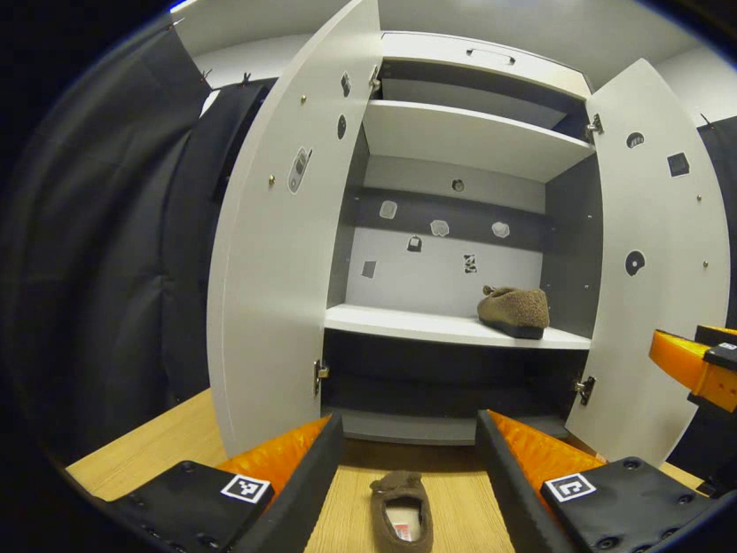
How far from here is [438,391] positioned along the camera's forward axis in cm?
61.5

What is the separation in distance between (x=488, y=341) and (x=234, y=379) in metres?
0.35

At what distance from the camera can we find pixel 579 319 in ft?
1.48

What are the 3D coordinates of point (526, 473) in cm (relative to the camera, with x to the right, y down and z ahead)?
(5.6, 8.4, 6.9)

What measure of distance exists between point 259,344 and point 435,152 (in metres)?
0.65

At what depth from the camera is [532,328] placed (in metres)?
0.37

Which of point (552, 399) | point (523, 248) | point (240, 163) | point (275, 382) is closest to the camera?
point (240, 163)

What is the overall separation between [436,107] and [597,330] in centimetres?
57.1

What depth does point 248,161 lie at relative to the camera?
180 mm

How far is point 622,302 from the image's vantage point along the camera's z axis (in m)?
0.32

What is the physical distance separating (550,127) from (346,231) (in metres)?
0.67

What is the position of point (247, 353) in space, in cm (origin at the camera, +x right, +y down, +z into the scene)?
(-10.2, 7.0, 21.3)

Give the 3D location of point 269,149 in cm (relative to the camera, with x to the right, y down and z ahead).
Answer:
(-8.2, -11.4, 19.7)

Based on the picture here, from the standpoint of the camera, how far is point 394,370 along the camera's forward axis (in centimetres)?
70.4

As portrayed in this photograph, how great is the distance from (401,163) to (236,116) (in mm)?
820

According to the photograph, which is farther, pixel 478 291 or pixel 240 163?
pixel 478 291

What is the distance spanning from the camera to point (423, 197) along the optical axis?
712 mm

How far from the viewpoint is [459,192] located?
703mm

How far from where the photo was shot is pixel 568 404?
419mm

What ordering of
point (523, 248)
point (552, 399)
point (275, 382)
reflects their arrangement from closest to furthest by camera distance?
1. point (275, 382)
2. point (552, 399)
3. point (523, 248)

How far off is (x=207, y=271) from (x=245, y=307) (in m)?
0.90

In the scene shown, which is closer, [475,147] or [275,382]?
[275,382]

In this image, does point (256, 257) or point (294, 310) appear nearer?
point (256, 257)
